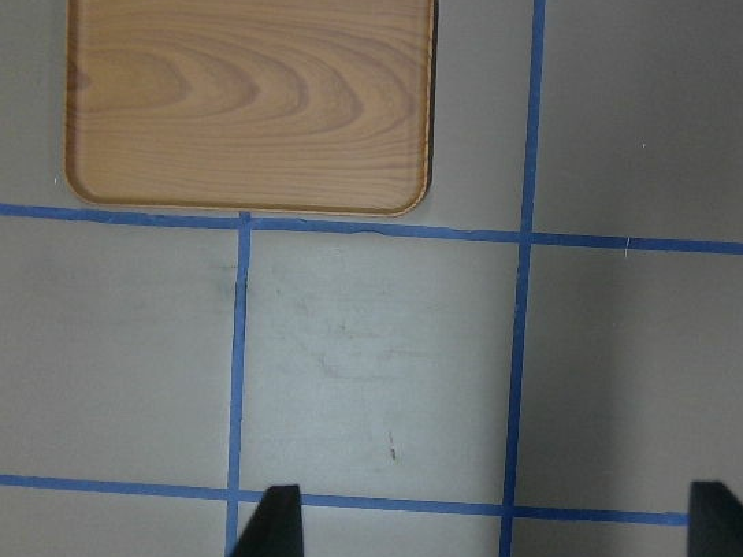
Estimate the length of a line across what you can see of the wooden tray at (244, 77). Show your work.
Actual span ≈ 30.9 cm
Edge pixels: (68, 70), (432, 84)
Span in the image = √((432 - 68)² + (84 - 70)²) = 364 px
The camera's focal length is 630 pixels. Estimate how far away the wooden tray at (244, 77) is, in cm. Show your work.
Distance from the camera = focal length · actual span / span in the image = 630 · 30.9 / 364 = 53.5 cm
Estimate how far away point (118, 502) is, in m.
0.553
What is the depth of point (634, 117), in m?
0.536
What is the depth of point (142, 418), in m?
0.550
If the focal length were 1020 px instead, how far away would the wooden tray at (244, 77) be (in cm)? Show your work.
Distance from the camera = focal length · actual span / span in the image = 1020 · 30.9 / 364 = 86.6 cm
